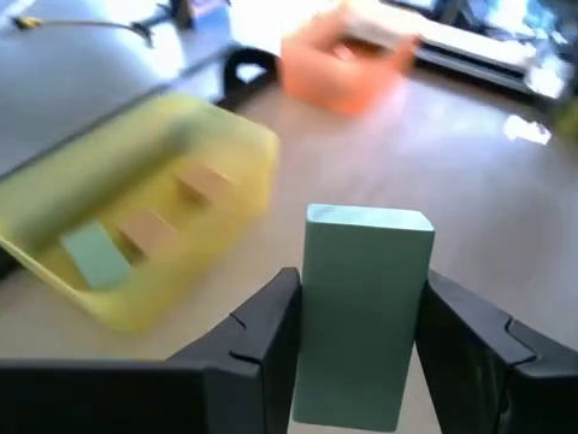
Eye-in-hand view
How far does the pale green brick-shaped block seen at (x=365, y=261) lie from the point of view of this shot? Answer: about 3.5 in
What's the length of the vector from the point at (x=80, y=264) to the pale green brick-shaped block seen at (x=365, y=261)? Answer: about 10.2 in
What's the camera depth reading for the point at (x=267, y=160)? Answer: about 12.4 in
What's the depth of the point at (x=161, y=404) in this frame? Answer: about 1.4 in
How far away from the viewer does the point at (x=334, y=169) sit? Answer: about 15.4 in
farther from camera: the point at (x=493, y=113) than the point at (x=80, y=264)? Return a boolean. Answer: true
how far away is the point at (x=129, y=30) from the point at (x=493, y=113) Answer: about 103.9 in
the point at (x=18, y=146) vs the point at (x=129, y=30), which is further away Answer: the point at (x=129, y=30)
